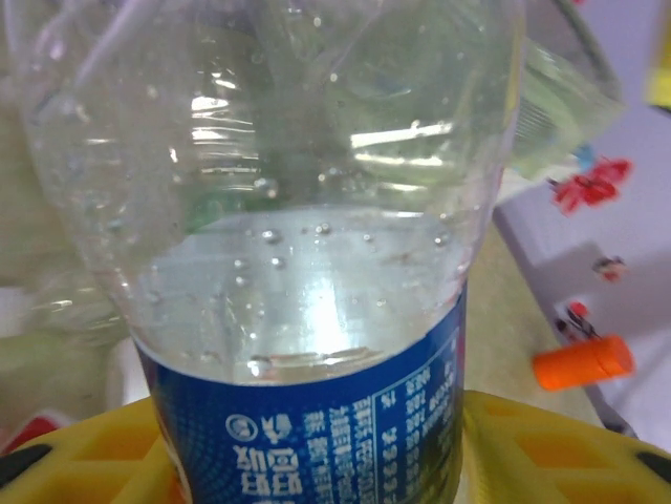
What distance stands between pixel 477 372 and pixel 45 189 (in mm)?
490

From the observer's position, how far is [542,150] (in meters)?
0.24

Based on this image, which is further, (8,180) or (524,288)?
(524,288)

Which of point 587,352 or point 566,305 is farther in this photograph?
point 566,305

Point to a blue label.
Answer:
(315, 431)

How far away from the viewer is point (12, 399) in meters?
0.26

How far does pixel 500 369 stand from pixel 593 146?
1.237 feet

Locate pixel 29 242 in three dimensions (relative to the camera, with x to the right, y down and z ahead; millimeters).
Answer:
(-228, -7, 304)

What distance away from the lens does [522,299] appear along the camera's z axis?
64.3 centimetres

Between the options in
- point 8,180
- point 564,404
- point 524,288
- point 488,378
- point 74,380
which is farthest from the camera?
point 524,288

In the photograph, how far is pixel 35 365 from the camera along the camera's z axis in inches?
10.75

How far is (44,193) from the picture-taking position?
32.3 centimetres

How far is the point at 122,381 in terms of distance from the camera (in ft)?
0.97

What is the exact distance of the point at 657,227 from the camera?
0.59 metres

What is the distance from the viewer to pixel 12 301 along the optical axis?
0.847 feet

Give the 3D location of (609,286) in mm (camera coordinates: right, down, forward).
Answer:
(432, 54, 644)

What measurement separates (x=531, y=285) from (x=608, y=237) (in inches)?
5.86
